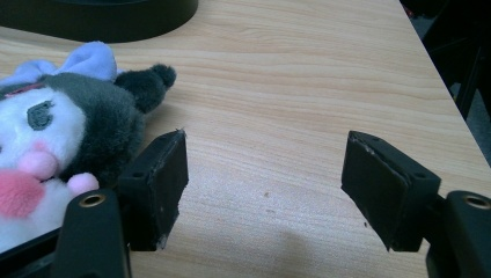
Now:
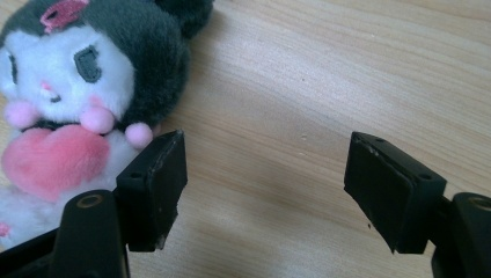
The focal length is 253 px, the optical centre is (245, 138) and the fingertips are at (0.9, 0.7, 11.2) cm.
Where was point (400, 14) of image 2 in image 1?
[320, 94]
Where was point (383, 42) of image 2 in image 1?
[315, 112]
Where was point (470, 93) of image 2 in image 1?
[401, 139]
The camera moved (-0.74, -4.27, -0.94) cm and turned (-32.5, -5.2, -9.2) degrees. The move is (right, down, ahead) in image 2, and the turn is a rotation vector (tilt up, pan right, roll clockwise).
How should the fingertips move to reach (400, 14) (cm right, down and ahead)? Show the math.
In image 1: (320, 94)
Lens distortion: small
Corrected for the turn = (320, 94) rotated by (32.5, 5.2, 9.2) degrees = (398, -76)
Parallax in y = -76 - 14 = -90 px
Pixels from centre = -76 - 138 = -214 px
Depth = (focal length · move down - pixels from centre · move ahead) / parallax = (253 · (-4.27) - (-214) · (-0.94)) / (-90) = (-1080.31 - 201.16) / (-90) = -1281.47 / (-90) = 14.2 cm
Right of the camera ≈ 8.8 cm
Down from the camera ≈ -7.1 cm
From the fingertips = (right, down, depth) - fingertips = (8.8, -7.1, 14.2) - (0.9, 0.7, 11.2) = (7.9, -7.8, 3.0) cm
Between the fingers? no
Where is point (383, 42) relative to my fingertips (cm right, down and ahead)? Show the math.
In image 1: (315, 112)
Lens distortion: small
Corrected for the turn = (315, 112) rotated by (32.5, 5.2, 9.2) degrees = (381, -47)
Parallax in y = -47 - 42 = -89 px
Pixels from centre = -47 - 138 = -185 px
Depth = (focal length · move down - pixels from centre · move ahead) / parallax = (253 · (-4.27) - (-185) · (-0.94)) / (-89) = (-1080.31 - 173.9) / (-89) = -1254.21 / (-89) = 14.1 cm
Right of the camera ≈ 7.9 cm
Down from the camera ≈ -5.4 cm
From the fingertips = (right, down, depth) - fingertips = (7.9, -5.4, 14.1) - (0.9, 0.7, 11.2) = (7.0, -6.1, 2.9) cm
Between the fingers? no
